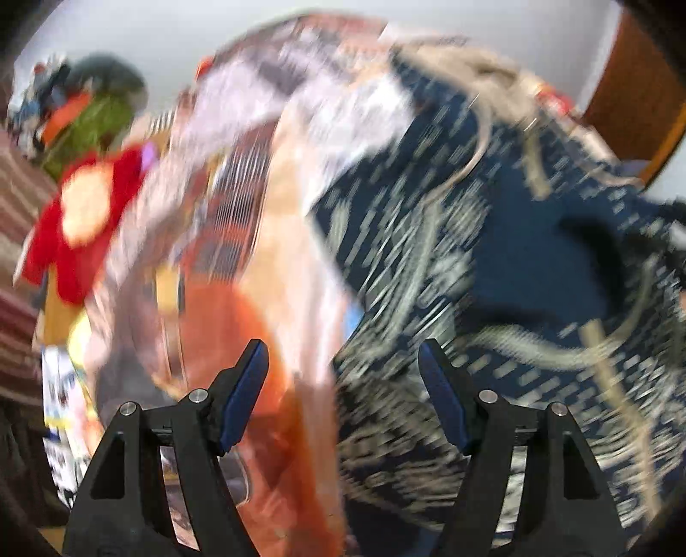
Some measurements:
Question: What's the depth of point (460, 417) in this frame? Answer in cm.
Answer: 6.7 cm

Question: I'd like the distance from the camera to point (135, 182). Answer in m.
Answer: 0.305 m

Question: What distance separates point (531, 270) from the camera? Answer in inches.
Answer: 7.0 in

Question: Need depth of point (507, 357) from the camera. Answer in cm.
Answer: 14.6 cm

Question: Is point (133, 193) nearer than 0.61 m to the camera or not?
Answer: yes

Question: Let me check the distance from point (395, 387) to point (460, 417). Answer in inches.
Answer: 4.3 in

